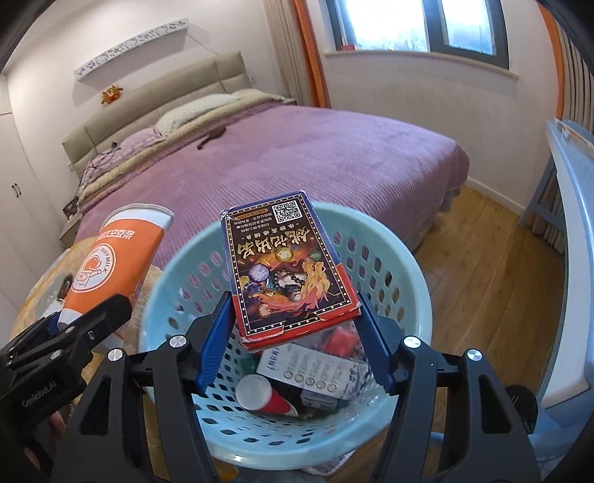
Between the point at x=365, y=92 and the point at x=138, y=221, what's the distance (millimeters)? Estimated: 2006 mm.
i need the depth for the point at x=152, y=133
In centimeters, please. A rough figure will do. 127 cm or so.
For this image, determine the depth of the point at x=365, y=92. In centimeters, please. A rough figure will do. 157 cm.
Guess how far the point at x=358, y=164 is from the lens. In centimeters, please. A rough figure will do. 67 cm.
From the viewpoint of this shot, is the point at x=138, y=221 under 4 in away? Nope
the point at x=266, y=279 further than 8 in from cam Nope
